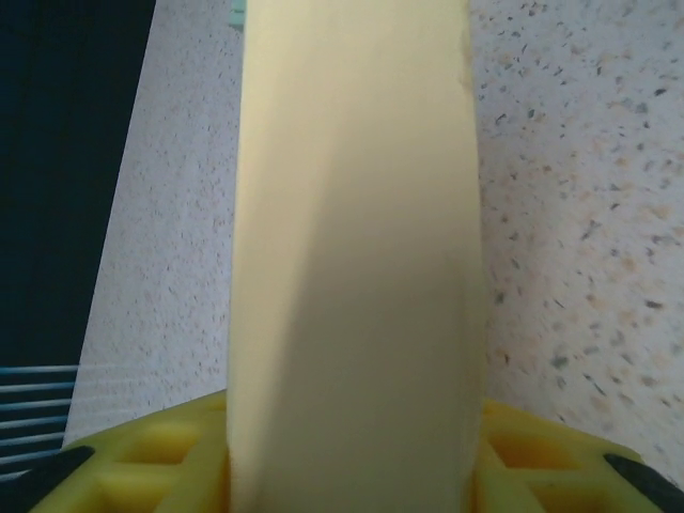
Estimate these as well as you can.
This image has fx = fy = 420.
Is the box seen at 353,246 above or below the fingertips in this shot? above
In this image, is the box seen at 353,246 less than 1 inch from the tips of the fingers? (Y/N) N
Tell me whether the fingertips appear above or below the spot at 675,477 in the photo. above
